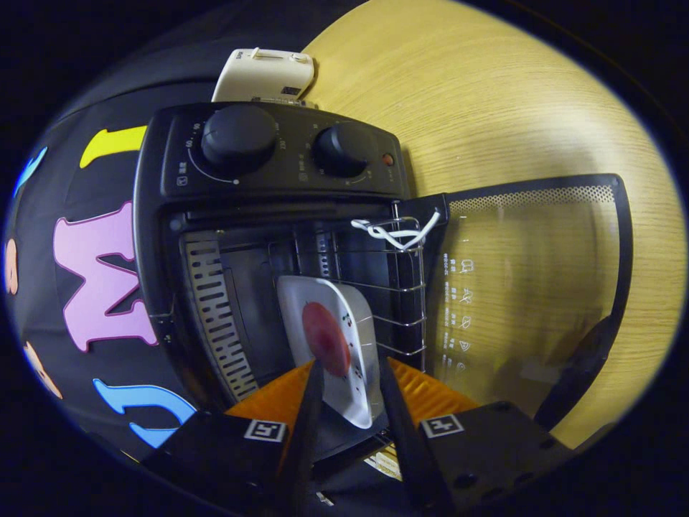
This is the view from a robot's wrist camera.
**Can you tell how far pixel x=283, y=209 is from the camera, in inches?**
Pixel x=283, y=209 sits about 4.6 in away.

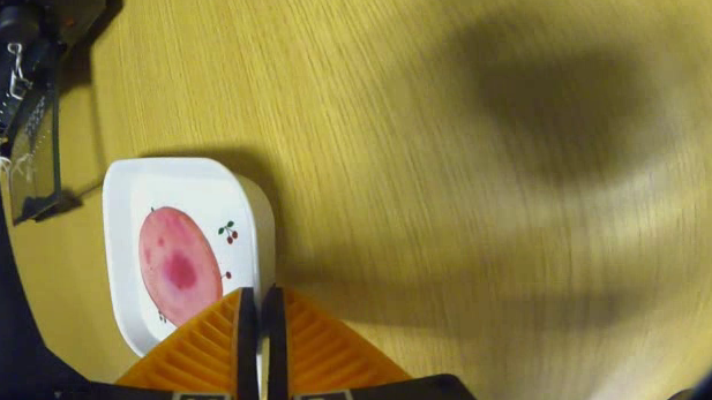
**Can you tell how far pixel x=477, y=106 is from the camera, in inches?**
Pixel x=477, y=106 sits about 5.2 in away.

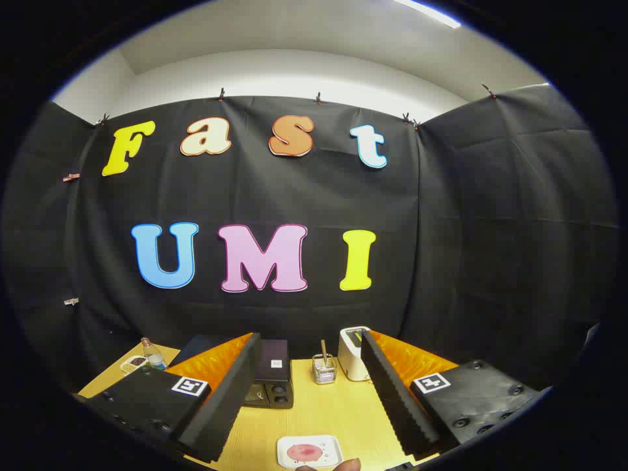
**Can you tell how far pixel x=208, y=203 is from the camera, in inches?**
Pixel x=208, y=203 sits about 29.6 in away.

